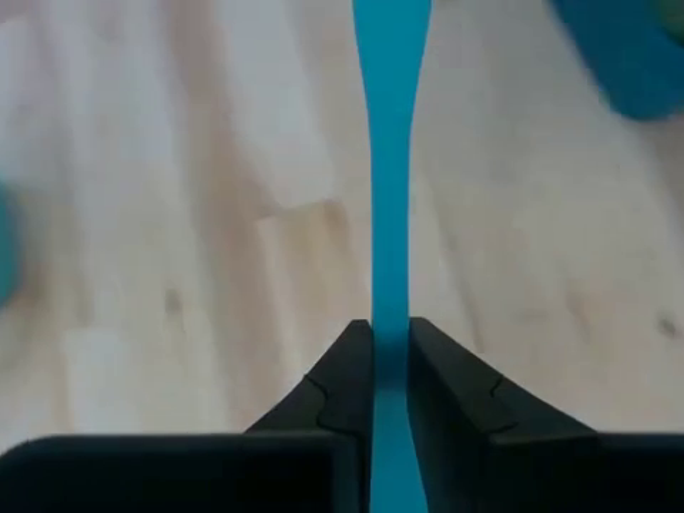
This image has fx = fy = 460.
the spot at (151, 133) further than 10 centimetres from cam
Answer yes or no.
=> yes
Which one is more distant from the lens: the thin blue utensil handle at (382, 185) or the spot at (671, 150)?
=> the spot at (671, 150)
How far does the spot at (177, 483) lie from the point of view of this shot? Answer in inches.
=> about 1.4 inches
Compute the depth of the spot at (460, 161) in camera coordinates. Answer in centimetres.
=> about 21.7 centimetres
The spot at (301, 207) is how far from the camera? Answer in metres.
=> about 0.235 metres
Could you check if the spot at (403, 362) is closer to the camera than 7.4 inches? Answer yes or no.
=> yes
